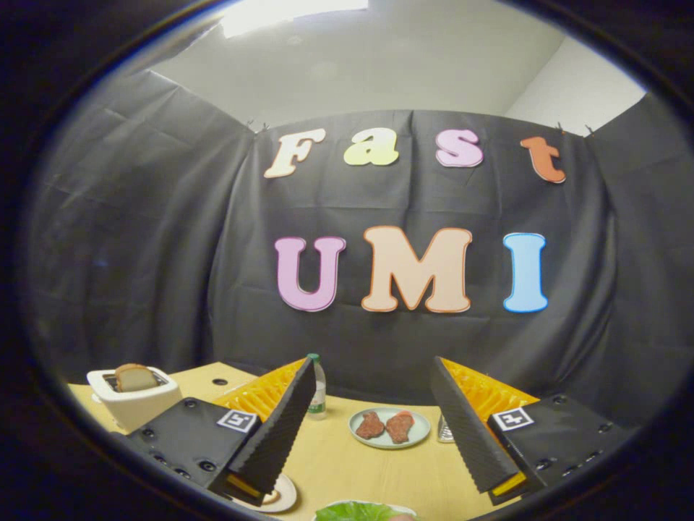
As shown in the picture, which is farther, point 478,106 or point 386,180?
point 478,106

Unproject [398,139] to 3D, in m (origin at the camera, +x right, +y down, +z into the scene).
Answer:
(0.198, -0.592, 0.866)

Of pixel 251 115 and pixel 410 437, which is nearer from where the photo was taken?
pixel 410 437

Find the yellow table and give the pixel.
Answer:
(345,463)

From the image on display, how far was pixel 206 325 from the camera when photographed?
922mm

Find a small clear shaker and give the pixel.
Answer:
(445, 432)

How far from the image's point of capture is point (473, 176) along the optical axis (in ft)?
2.466

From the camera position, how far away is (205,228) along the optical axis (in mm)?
947

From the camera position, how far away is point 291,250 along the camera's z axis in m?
0.886

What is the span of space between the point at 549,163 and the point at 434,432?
4.024 ft

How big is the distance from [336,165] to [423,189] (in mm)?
384

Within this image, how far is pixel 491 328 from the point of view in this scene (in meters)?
0.626

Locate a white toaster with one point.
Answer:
(134, 396)

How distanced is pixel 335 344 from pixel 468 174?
0.865 m

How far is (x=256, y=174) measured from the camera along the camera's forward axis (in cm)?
104.8

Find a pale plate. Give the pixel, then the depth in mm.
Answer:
(387, 443), 379 mm

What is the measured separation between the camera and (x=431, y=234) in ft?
2.467

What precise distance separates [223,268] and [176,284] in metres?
0.239

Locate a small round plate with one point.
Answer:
(285, 491)

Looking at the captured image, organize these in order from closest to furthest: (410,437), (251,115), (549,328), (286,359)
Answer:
(410,437)
(549,328)
(286,359)
(251,115)

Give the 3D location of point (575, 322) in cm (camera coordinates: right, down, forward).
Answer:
(79.2, 24.5, 51.0)

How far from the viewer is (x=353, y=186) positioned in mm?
874

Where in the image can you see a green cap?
[314,357]
